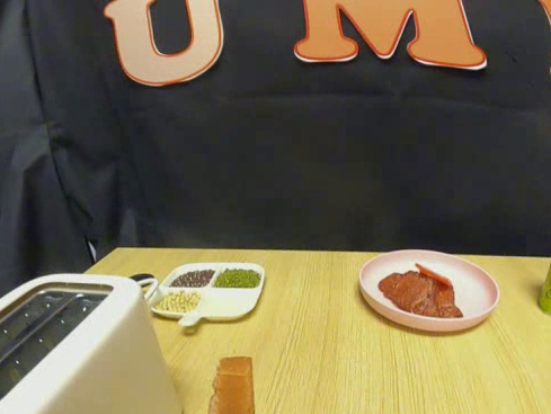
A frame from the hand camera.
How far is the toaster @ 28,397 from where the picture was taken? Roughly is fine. I'd say 12 centimetres.
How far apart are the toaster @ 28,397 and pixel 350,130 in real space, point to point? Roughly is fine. Around 71 centimetres.
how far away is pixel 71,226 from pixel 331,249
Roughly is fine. It's about 71 centimetres.
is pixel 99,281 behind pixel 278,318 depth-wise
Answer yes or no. No
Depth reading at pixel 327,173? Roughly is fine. I'd estimate 77 centimetres.
